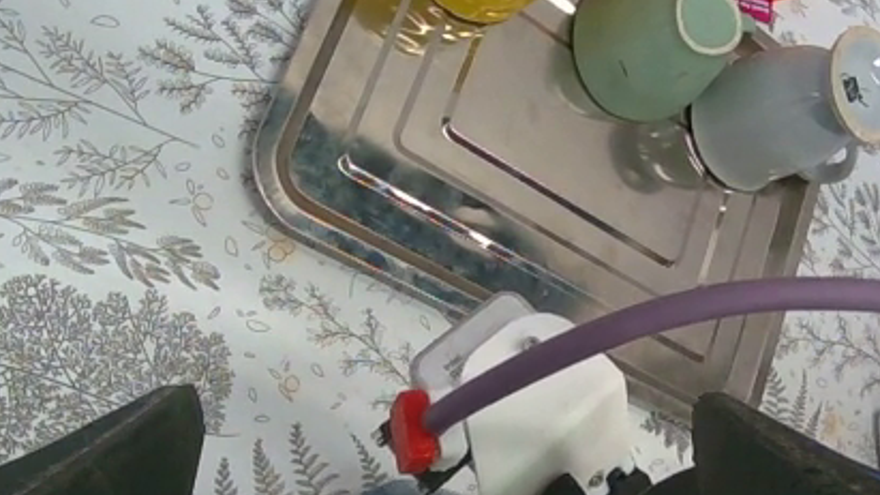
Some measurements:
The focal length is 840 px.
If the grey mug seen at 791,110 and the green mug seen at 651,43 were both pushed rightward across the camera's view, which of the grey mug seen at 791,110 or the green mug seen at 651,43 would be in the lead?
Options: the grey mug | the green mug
the grey mug
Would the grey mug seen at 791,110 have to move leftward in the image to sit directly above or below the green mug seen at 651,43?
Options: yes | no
yes
